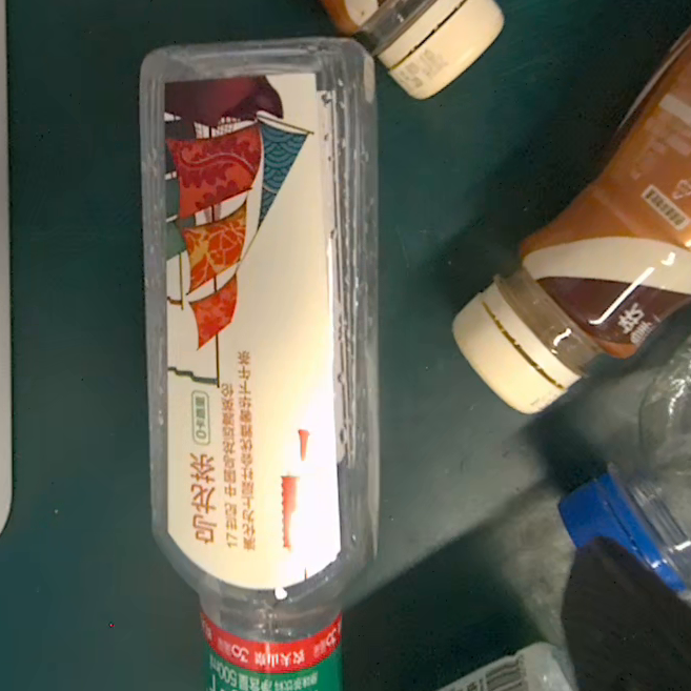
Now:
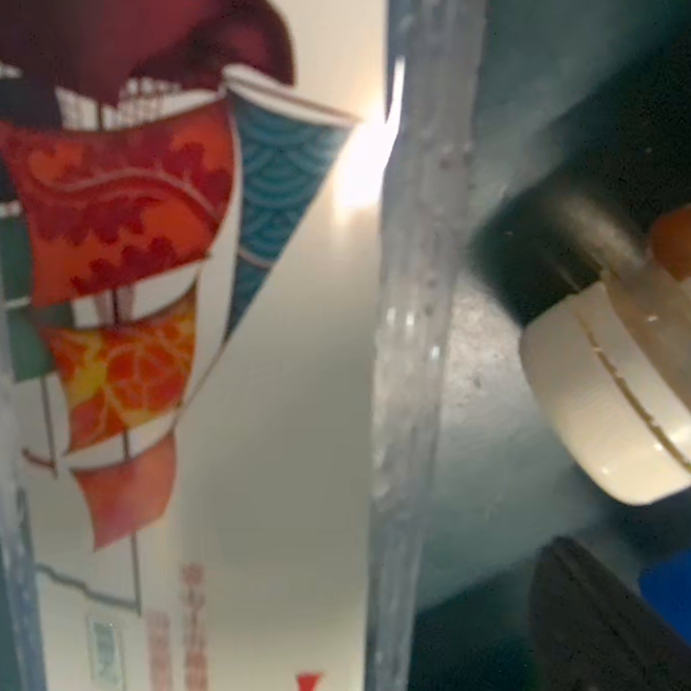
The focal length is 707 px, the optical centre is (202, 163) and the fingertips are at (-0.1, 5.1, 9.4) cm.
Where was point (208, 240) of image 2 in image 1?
[251, 181]
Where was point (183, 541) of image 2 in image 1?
[240, 340]
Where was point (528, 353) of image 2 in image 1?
[457, 325]
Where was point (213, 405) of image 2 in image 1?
[252, 263]
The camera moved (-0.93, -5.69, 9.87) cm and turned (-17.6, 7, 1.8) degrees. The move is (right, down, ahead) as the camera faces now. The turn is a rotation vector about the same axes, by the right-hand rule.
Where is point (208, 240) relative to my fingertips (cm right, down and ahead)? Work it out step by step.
Match in image 1: (251, 181)
Lens distortion: small
Corrected for the turn = (251, 181) rotated by (17.6, -7, -1.8) degrees = (161, -42)
Shift in y = -42 - 240 = -282 px
Pixels from centre = -42 - 163 = -205 px
Depth = (focal length * move down - pixels from centre * move ahead) / shift = (707 * (-5.69) - (-205) * 9.87) / (-282) = (-4022.83 - (-2023.35)) / (-282) = -1999.48 / (-282) = 7.1 cm
Right of the camera = (x - centre x) * depth / focal length = (208 - 202) * 7.1 / 707 = 0.1 cm
Down from the camera = (y - centre y) * depth / focal length = (240 - 163) * 7.1 / 707 = 0.8 cm
Offset = (right, down, depth) - fingertips = (0.1, 0.8, 7.1) - (-0.1, 5.1, 9.4) = (0.2, -4.3, -2.3) cm
Is that point where the fingertips would close? no
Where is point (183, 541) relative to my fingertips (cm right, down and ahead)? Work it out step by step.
Match in image 1: (240, 340)
Lens distortion: small
Corrected for the turn = (240, 340) rotated by (17.6, -7, -1.8) degrees = (155, 119)
Shift in y = 119 - 541 = -422 px
Pixels from centre = 119 - 163 = -44 px
Depth = (focal length * move down - pixels from centre * move ahead) / shift = (707 * (-5.69) - (-44) * 9.87) / (-422) = (-4022.83 - (-434.28)) / (-422) = -3588.55 / (-422) = 8.5 cm
Right of the camera ~ -0.2 cm
Down from the camera ~ 4.2 cm
Offset = (right, down, depth) - fingertips = (-0.2, 4.2, 8.5) - (-0.1, 5.1, 9.4) = (-0.1, -0.9, -0.9) cm
Is that point where the fingertips would close? maybe
